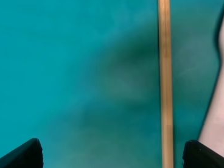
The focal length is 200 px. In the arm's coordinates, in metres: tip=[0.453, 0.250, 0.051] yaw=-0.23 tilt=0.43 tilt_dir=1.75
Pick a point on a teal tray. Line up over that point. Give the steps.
Teal tray: at (11, 41)
Where the gripper would land: (124, 123)
Gap right in the image ≈ -0.094 m
Gap up in the image ≈ 0.062 m
Image right, in the arm's axes = (cos(yaw), sin(yaw)) = (cos(-0.23), sin(-0.23)) = (0.974, -0.228)
Image up, in the arm's axes = (-sin(yaw), cos(yaw)) = (0.228, 0.974)
Move = gap right × image right + gap up × image up = -0.094 × (0.974, -0.228) + 0.062 × (0.228, 0.974) = (-0.077, 0.082) m
Target = tip + move = (0.453, 0.250) + (-0.077, 0.082) = (0.376, 0.332) m
Length of the move = √((-0.077)² + 0.082²) = 0.112 m
Lined up before moving (within 0.02 m)? 0.112 ≥ 0.02, so no
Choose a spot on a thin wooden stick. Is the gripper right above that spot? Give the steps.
Thin wooden stick: at (164, 60)
Where the gripper would land: (124, 123)
Gap right in the image ≈ 0.026 m
Gap up in the image ≈ 0.045 m
Image right, in the arm's axes = (cos(yaw), sin(yaw)) = (cos(-0.23), sin(-0.23)) = (0.974, -0.228)
Image up, in the arm's axes = (-sin(yaw), cos(yaw)) = (0.228, 0.974)
Move = gap right × image right + gap up × image up = 0.026 × (0.974, -0.228) + 0.045 × (0.228, 0.974) = (0.036, 0.038) m
Target = tip + move = (0.453, 0.250) + (0.036, 0.038) = (0.489, 0.288) m
Length of the move = √(0.036² + 0.038²) = 0.052 m
Lined up (within 0.02 m)? 0.052 ≥ 0.02, so no
